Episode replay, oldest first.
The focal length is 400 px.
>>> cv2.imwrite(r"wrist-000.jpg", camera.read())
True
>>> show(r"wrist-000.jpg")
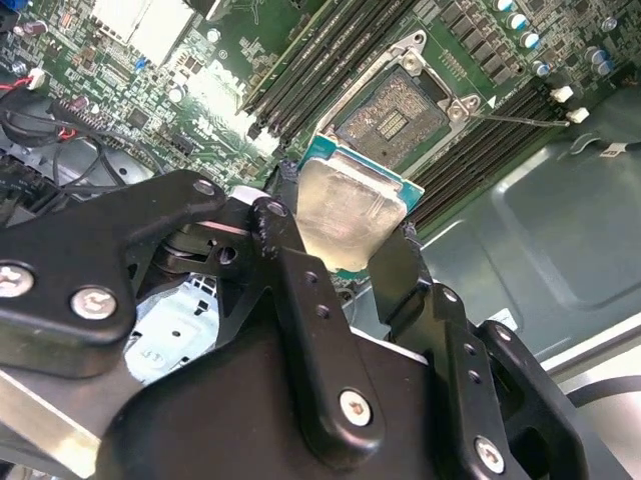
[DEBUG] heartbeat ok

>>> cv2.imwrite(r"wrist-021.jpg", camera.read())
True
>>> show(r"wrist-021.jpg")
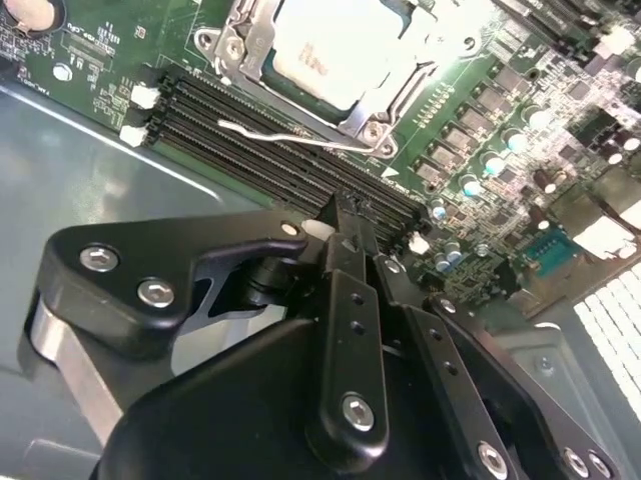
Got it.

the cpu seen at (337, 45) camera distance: 157mm
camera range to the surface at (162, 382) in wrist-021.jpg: 67mm
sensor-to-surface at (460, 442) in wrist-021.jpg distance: 65mm
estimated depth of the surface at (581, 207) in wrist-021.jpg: 187mm
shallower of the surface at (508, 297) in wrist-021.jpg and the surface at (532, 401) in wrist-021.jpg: The surface at (532, 401) in wrist-021.jpg
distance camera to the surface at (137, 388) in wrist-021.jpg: 64mm
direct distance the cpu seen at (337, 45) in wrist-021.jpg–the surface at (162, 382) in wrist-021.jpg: 140mm
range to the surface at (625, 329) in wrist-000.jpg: 170mm
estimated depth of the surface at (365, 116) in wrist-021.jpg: 175mm
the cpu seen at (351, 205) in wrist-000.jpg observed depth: 144mm
